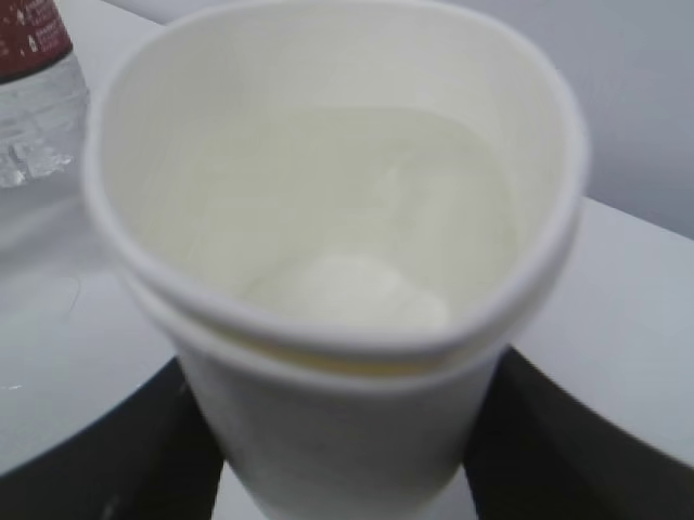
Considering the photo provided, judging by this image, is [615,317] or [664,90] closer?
[615,317]

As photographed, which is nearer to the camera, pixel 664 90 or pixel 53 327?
pixel 53 327

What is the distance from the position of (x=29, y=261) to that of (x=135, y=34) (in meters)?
0.267

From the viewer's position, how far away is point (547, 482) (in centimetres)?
7.7

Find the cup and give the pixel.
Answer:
(325, 249)

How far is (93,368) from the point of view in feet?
0.656

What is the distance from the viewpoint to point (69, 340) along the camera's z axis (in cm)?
21.0

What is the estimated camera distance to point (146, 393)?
8.8 centimetres

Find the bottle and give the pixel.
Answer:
(33,88)

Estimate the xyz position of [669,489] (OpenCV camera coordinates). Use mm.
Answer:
(38, 30, 64)

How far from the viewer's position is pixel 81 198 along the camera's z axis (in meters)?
0.287

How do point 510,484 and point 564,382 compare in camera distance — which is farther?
point 564,382

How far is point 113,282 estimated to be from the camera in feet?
0.776

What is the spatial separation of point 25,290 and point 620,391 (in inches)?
9.56

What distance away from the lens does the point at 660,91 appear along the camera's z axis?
27.1cm

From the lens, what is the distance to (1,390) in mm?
192

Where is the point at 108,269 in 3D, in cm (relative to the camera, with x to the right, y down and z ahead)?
(-10.9, 1.3, 24.3)

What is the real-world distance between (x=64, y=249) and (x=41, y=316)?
0.146 feet
